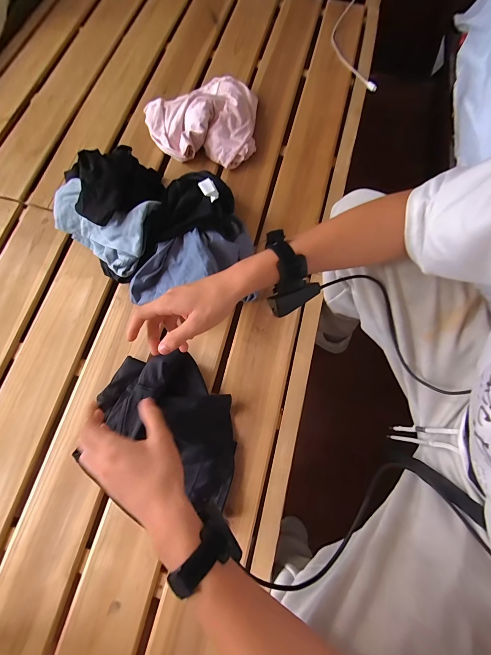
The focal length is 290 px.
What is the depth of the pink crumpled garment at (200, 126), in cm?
72.1
